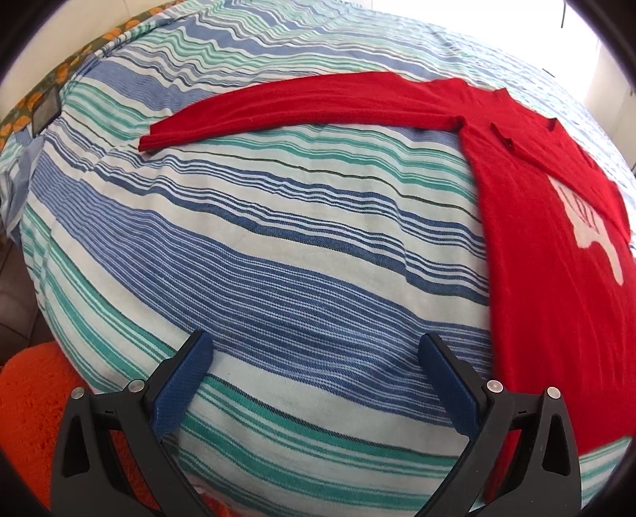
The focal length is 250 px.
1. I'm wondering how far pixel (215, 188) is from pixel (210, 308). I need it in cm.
roughly 8.3cm
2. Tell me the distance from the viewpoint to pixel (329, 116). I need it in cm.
roughly 18.6cm
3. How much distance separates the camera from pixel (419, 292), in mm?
roughly 108mm
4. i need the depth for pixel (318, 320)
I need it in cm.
roughly 10.2cm
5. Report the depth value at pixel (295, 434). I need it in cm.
roughly 7.7cm
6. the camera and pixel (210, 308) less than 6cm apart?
nope
